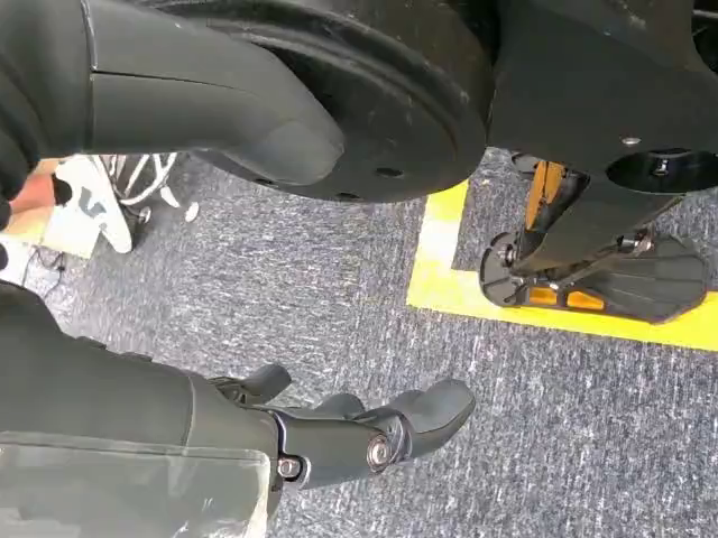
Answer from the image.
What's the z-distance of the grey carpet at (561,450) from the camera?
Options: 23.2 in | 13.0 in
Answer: 23.2 in
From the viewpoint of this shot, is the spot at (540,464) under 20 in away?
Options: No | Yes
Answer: No
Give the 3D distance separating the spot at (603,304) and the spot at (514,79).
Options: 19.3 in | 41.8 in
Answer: 19.3 in
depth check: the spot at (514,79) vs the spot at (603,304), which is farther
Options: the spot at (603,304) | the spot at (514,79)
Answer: the spot at (603,304)
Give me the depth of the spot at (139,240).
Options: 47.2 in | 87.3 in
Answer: 47.2 in
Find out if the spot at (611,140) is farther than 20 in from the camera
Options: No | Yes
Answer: No
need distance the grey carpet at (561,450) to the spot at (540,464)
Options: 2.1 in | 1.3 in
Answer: 1.3 in
